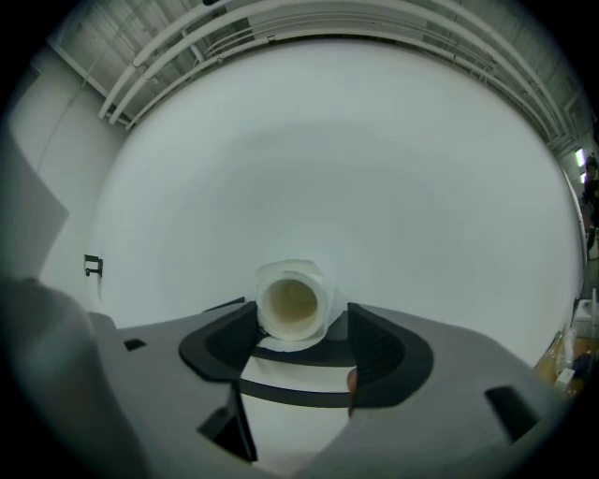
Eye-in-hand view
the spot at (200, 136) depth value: 0.312 m
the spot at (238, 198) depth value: 0.231 m
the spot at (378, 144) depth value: 0.212 m
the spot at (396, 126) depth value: 0.216 m
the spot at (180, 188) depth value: 0.273 m
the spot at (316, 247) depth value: 0.192 m
